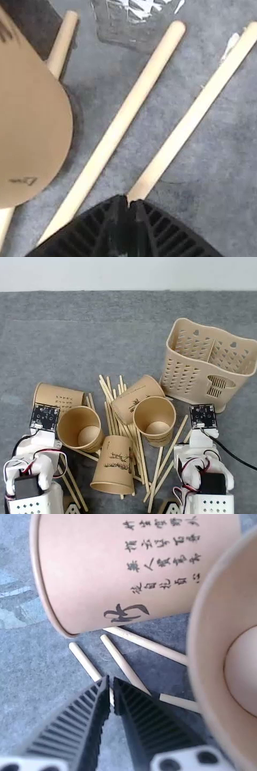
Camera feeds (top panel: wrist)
### From where this photo was taken, how far away is point column 45, row 162 in inches?
4.7 inches

### Need depth of point column 197, row 168 from the camera. (Unit: inches)
5.3 inches

### Which would the camera see as farther away: point column 34, row 180 or point column 157, row 19?
Point column 157, row 19

